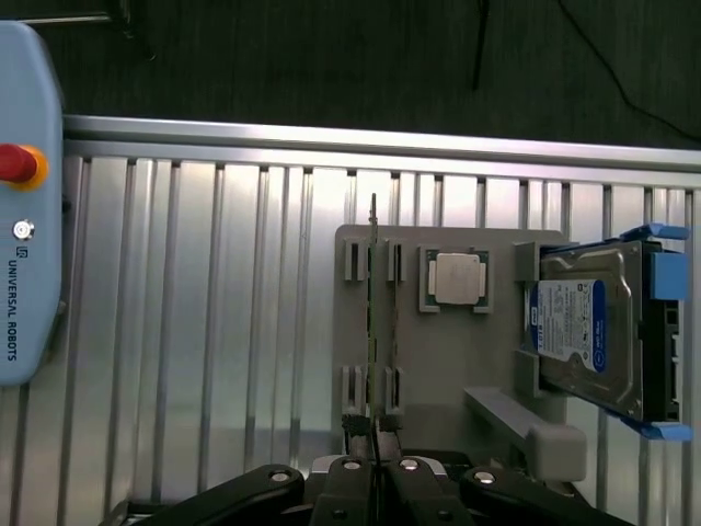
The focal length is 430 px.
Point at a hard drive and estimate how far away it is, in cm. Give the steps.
Location: (605, 326)
Endpoints: (600, 406), (608, 242)
Apparent size = √((608 - 600)² + (406 - 242)²) = 164 px
True size ≈ 10.3 cm
Distance = focal length · true size / apparent size = 430 · 10.3 / 164 = 27.0 cm
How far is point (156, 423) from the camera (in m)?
0.38
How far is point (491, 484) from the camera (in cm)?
9.7
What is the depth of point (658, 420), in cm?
23.5
